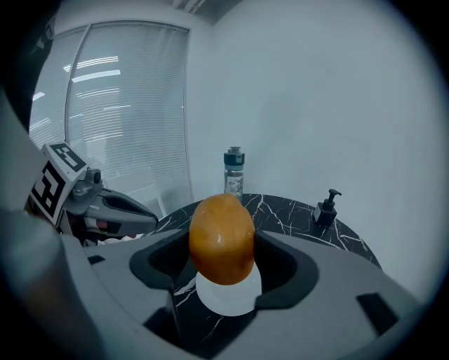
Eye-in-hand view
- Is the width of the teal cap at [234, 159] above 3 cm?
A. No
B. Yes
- B
